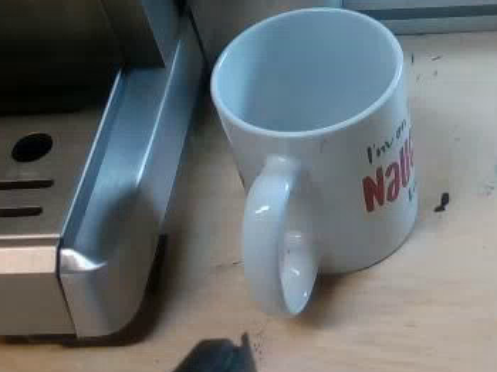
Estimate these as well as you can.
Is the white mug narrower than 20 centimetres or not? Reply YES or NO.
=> YES.
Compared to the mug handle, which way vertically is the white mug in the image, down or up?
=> Up.
